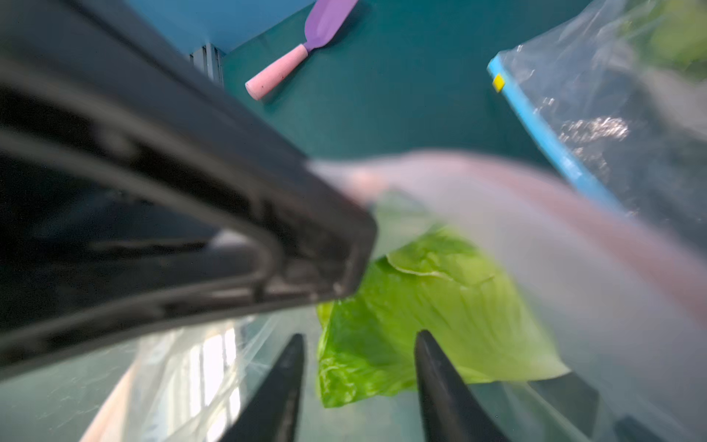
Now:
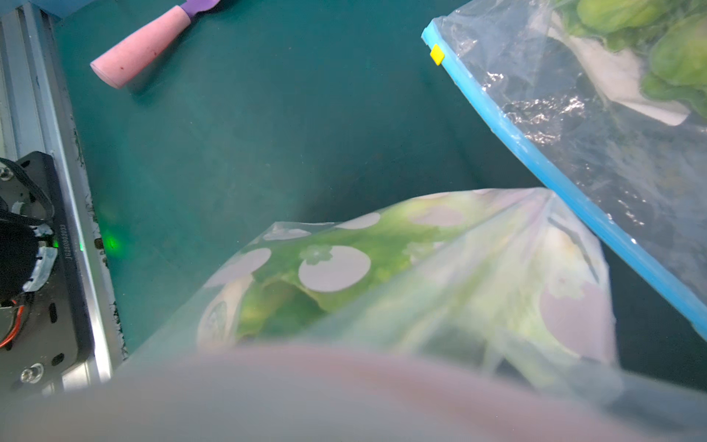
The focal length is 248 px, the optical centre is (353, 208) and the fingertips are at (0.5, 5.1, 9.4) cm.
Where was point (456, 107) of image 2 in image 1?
[512, 126]
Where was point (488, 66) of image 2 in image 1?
[542, 92]
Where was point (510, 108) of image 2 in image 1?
[559, 127]
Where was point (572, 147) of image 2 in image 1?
[613, 163]
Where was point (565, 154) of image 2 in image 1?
[606, 169]
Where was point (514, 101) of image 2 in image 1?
[563, 121]
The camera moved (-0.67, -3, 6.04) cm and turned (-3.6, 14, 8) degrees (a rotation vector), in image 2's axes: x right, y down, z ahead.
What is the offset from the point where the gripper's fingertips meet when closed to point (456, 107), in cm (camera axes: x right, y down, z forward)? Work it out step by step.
Same point in image 1: (512, 126)
Lens distortion: small
Corrected for the turn = (512, 126) rotated by (3.6, -14, -8) degrees = (427, 103)
Parallax in x = 427 - 456 = -29 px
Pixels from centre = 427 - 353 = 74 px
Depth = (focal length * move right - pixels from centre * move ahead) / parallax = (248 * (-0.67) - 74 * 6.04) / (-29) = (-166.16 - 446.96) / (-29) = -613.12 / (-29) = 21.1 cm
Right of the camera ~ 8.8 cm
Down from the camera ~ -8.0 cm
Offset = (right, down, depth) - fingertips = (8.8, -8.0, 21.1) - (0.5, 5.1, 9.4) = (8.3, -13.1, 11.7) cm
If I closed now, would that point be between the fingertips? no
